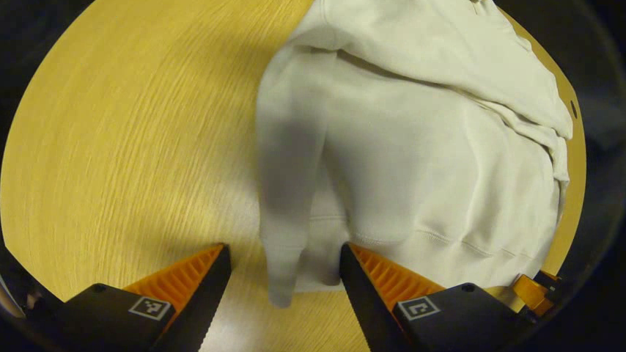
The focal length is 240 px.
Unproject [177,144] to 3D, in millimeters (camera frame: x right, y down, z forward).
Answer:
(-92, -23, 140)

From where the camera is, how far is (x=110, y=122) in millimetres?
126

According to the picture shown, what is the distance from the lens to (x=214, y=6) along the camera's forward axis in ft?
0.44

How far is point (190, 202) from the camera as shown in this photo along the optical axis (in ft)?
0.48

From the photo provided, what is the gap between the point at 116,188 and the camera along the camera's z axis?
13.1 cm

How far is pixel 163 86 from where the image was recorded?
133 millimetres

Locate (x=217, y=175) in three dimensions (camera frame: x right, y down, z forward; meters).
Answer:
(-0.064, 0.000, 0.148)

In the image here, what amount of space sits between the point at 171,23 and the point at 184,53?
0.136 feet

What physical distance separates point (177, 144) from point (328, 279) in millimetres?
158

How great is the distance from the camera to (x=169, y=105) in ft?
0.45

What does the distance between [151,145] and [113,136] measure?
38 mm

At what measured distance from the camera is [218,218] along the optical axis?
150mm

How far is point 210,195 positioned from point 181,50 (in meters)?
0.13

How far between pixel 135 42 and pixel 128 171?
4.91 inches

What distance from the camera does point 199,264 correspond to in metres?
0.12

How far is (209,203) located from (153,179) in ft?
0.15

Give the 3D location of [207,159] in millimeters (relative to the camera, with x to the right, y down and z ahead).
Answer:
(-71, -12, 146)

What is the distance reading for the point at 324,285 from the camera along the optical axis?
16.6 centimetres
